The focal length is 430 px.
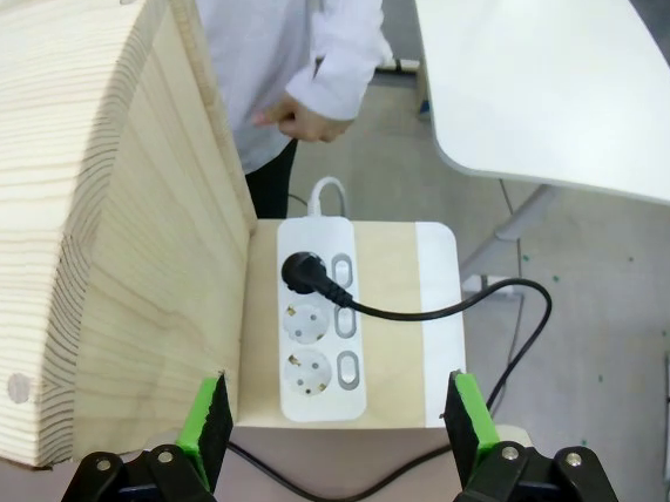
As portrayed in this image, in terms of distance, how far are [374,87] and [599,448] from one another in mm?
1658

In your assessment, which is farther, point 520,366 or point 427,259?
point 520,366

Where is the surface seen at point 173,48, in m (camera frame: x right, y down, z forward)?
(-0.072, -0.091, 0.166)

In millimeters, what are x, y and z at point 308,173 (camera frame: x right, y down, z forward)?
(-97, -283, 1517)

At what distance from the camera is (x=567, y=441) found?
3.933 feet

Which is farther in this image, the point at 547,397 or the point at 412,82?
the point at 412,82

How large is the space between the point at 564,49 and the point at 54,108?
79.3 cm

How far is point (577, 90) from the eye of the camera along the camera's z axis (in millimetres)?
596

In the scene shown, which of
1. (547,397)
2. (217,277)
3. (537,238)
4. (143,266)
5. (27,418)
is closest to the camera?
(27,418)

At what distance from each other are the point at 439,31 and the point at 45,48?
0.63 m

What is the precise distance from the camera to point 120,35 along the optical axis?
4.87 inches

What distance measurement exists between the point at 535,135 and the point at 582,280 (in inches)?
43.56

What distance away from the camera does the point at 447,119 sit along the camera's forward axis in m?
0.55

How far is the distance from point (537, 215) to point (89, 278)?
855 mm

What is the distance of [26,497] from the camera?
338mm

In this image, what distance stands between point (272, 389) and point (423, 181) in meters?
1.28

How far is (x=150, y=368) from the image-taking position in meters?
0.16

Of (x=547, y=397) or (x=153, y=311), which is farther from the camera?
(x=547, y=397)

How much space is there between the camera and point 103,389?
0.12 m

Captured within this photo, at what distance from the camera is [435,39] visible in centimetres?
60.9

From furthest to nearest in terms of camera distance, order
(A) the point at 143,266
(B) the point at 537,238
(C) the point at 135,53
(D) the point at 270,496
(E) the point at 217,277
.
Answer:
(B) the point at 537,238
(D) the point at 270,496
(E) the point at 217,277
(A) the point at 143,266
(C) the point at 135,53

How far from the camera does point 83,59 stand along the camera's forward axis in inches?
4.75

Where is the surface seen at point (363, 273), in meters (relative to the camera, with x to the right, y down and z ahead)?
(0.027, 0.022, 0.404)
